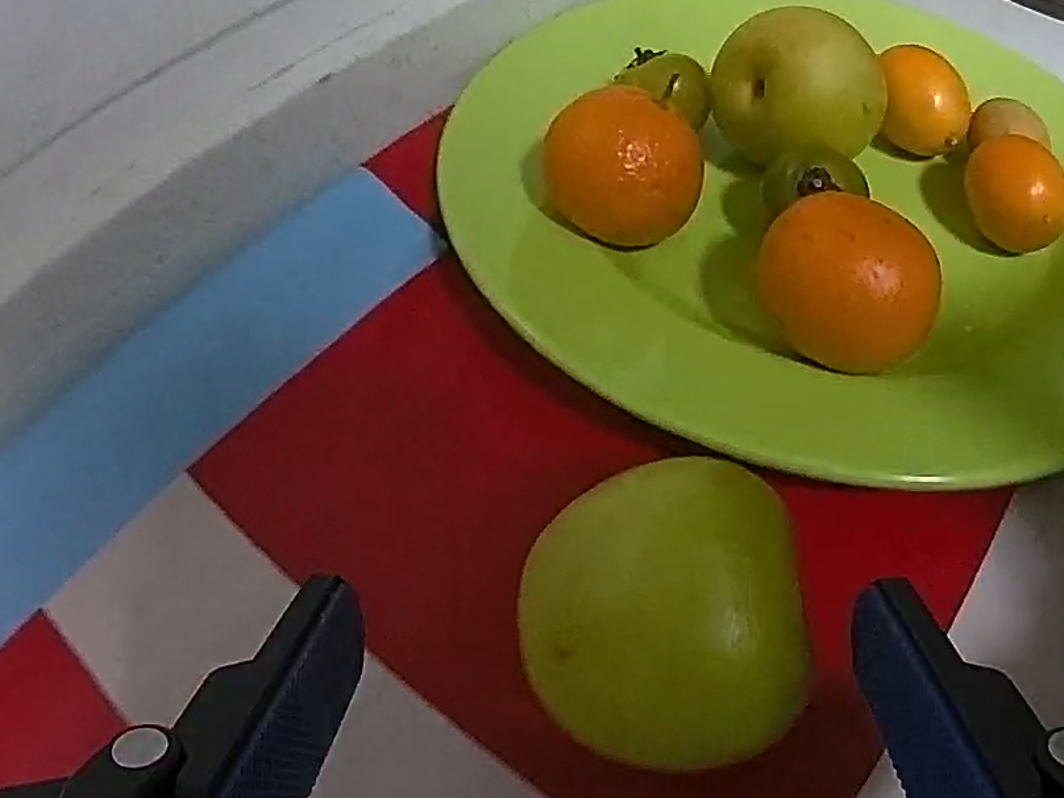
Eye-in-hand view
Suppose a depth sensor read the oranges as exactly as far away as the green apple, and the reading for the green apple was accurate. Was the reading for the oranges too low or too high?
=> too low
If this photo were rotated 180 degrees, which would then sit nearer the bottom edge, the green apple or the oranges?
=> the oranges
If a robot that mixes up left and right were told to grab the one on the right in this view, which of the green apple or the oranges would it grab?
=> the green apple
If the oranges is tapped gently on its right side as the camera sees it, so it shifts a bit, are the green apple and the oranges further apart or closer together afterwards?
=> closer together
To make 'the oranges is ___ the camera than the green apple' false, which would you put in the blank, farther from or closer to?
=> closer to
